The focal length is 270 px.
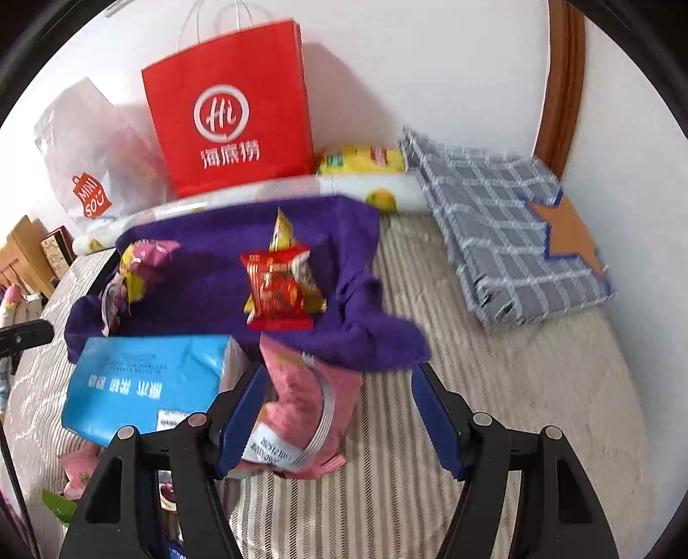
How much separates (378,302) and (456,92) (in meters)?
0.41

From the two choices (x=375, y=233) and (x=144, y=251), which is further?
(x=375, y=233)

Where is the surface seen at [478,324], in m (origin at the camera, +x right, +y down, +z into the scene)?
(0.126, 0.023, 0.219)

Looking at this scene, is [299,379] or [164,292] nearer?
[299,379]

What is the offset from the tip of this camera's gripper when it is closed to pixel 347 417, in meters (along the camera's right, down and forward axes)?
(0.003, 0.036, 0.021)

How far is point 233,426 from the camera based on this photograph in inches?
2.85

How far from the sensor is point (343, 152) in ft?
1.23

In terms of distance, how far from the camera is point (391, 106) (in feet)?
1.16

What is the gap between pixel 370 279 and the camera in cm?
20.6

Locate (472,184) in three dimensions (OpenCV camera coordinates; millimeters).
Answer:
(182, -157, 307)

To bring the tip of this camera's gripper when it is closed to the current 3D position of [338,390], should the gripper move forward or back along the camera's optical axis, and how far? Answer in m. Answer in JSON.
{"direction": "forward", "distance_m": 0.025}

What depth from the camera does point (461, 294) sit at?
24.5 cm

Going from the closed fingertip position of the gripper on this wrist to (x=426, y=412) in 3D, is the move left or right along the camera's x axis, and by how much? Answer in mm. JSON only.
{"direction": "right", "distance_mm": 32}

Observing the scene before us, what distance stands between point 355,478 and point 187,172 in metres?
0.44

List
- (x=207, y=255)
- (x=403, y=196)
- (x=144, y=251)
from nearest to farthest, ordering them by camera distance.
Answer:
1. (x=144, y=251)
2. (x=207, y=255)
3. (x=403, y=196)

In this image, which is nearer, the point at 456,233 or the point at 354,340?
the point at 354,340

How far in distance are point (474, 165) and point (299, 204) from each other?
266 mm

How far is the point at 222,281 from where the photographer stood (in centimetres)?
26.0

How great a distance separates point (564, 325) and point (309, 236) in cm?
30.7

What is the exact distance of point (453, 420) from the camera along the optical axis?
7.1cm

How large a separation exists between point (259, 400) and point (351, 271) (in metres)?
0.14

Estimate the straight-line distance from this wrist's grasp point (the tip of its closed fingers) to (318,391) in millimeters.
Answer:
19

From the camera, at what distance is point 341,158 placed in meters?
0.36

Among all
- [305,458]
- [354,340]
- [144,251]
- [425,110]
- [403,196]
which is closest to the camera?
[305,458]

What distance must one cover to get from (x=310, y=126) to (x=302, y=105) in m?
0.09

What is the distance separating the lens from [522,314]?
196 mm

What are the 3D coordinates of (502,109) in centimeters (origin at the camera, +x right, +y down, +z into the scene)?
(30.0, -35.1, 32.8)
